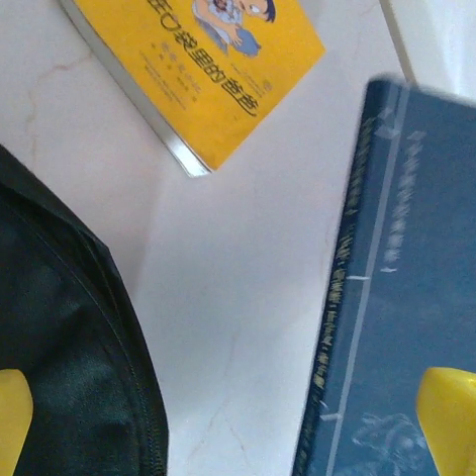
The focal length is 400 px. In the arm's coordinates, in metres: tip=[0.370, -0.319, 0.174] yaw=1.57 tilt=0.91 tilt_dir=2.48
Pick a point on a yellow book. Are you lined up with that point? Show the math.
Yellow book: at (203, 66)
Where the gripper would land, going straight down: (83, 365)
Gap right in the image ≈ 0.085 m
Gap up in the image ≈ 0.202 m
Image right, in the arm's axes = (cos(yaw), sin(yaw)) = (cos(1.57), sin(1.57)) = (0.001, 1.000)
Image up, in the arm's axes = (-sin(yaw), cos(yaw)) = (-1.000, 0.001)
Move = gap right × image right + gap up × image up = 0.085 × (0.001, 1.000) + 0.202 × (-1.000, 0.001) = (-0.202, 0.085) m
New position = tip + move = (0.370, -0.319) + (-0.202, 0.085) = (0.168, -0.234) m
Distance to move = √((-0.202)² + 0.085²) = 0.219 m
Lined up (within 0.02 m)? 0.219 ≥ 0.02, so no
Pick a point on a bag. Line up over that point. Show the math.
Bag: at (6, 283)
Where the gripper would land, going straight down: (83, 365)
Gap right in the image ≈ -0.032 m
Gap up in the image ≈ 0.034 m
Image right, in the arm's axes = (cos(yaw), sin(yaw)) = (cos(1.57), sin(1.57)) = (0.001, 1.000)
Image up, in the arm's axes = (-sin(yaw), cos(yaw)) = (-1.000, 0.001)
Move = gap right × image right + gap up × image up = -0.032 × (0.001, 1.000) + 0.034 × (-1.000, 0.001) = (-0.034, -0.032) m
New position = tip + move = (0.370, -0.319) + (-0.034, -0.032) = (0.336, -0.351) m
Distance to move = √((-0.034)² + (-0.032)²) = 0.047 m
Lined up already (within 0.02 m)? 0.047 ≥ 0.02, so no
